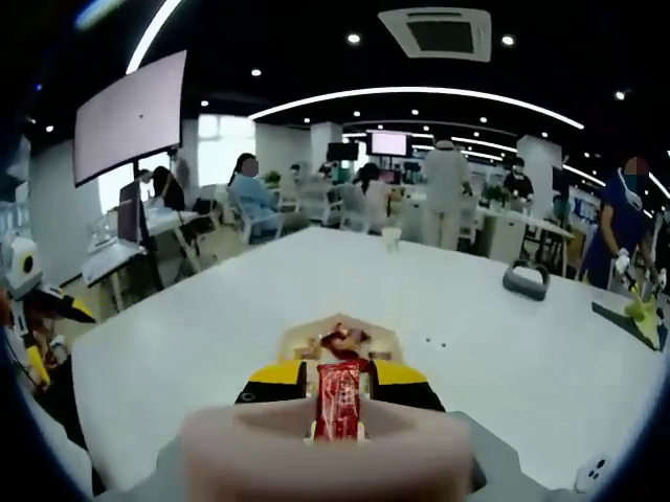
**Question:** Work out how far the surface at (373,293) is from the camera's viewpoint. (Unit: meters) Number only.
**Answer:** 0.552

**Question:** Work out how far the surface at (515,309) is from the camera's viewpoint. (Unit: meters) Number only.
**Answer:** 0.447

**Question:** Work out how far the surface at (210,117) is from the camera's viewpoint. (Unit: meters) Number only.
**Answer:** 3.614

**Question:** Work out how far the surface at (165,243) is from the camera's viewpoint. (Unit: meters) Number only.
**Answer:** 1.949

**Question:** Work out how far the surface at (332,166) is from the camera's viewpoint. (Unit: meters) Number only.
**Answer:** 3.925

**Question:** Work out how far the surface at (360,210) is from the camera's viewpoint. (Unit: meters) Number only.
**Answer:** 2.264

